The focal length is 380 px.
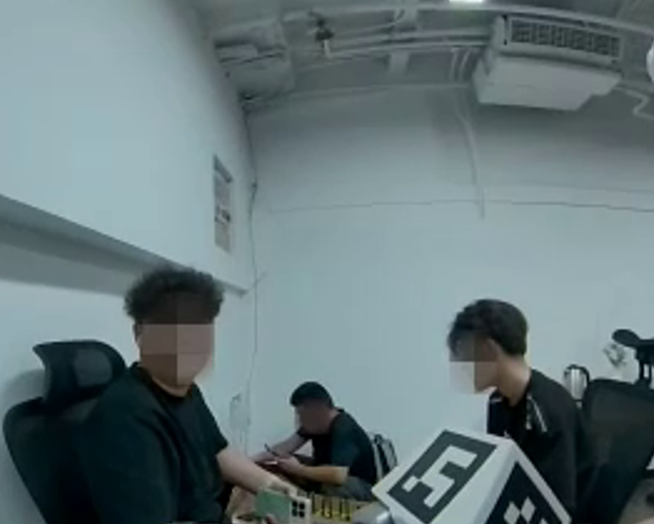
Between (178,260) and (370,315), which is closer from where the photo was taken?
(178,260)

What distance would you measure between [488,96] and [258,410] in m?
2.987

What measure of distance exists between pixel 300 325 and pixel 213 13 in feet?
7.306

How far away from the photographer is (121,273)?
4.331 ft

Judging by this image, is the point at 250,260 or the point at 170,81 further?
the point at 250,260

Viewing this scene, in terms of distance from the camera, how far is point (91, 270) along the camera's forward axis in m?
1.127

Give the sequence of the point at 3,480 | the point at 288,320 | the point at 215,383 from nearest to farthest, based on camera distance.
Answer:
the point at 3,480 < the point at 215,383 < the point at 288,320

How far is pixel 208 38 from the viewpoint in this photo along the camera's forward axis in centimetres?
230.6

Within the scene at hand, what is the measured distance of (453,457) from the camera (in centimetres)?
17.8

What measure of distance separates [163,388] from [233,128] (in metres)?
2.350

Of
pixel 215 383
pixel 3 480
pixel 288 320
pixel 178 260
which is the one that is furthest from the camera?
pixel 288 320

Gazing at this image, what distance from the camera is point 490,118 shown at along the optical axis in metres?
3.208

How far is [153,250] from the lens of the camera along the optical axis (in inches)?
52.15

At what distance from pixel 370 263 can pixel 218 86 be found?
1.651 meters

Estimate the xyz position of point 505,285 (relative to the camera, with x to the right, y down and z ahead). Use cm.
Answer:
(135.2, 14.4, 294.9)

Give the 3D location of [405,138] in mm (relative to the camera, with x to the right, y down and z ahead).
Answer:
(642, -978, 3161)

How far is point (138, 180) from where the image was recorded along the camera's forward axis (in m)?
1.251

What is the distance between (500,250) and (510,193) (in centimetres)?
47.0

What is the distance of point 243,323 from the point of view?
8.956 ft

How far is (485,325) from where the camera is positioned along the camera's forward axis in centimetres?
124.1

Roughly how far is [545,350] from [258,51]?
2952mm

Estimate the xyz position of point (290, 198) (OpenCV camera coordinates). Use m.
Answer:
(-0.273, -0.507, 3.068)

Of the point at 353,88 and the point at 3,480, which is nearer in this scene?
the point at 3,480
